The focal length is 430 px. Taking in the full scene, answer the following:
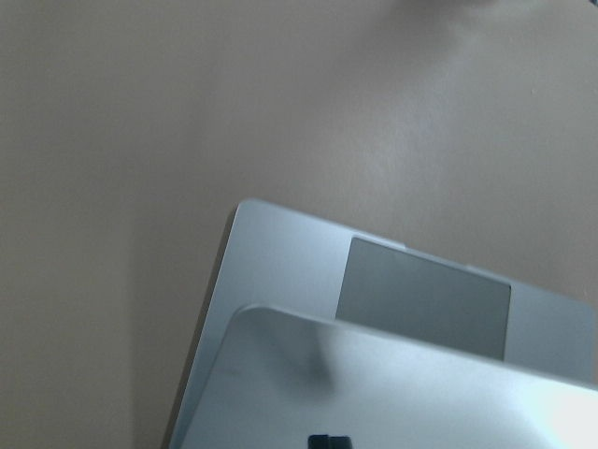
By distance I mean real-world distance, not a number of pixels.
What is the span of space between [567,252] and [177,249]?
330 millimetres

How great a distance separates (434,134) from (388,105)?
46 mm

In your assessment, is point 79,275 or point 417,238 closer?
point 79,275

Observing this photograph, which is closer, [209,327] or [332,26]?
[209,327]

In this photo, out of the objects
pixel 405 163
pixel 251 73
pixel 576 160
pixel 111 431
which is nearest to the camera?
pixel 111 431

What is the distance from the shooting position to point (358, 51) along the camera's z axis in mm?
359

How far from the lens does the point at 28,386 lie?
266 millimetres

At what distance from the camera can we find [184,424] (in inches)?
10.91

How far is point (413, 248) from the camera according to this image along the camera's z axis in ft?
1.111

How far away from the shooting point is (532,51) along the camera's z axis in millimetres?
406

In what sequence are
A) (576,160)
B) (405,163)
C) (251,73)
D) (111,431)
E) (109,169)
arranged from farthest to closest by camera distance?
(576,160) > (405,163) > (251,73) > (109,169) > (111,431)

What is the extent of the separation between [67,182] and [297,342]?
191mm

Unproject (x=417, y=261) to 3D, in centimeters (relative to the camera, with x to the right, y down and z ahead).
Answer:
(9.1, 2.6, 33.5)

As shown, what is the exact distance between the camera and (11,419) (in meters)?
0.261

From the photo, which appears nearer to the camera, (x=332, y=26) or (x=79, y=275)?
(x=79, y=275)

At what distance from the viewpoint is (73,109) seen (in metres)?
0.296

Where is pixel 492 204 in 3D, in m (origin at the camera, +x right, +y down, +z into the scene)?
(0.164, -0.019, 0.369)

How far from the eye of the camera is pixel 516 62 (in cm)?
40.0

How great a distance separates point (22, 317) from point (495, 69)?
421mm

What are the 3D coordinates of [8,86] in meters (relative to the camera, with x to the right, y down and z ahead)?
(-0.194, -0.094, 0.288)

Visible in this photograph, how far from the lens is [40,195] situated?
28.3cm

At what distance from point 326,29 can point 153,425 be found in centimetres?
32.0

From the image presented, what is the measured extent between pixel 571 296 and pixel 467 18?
26.2 centimetres
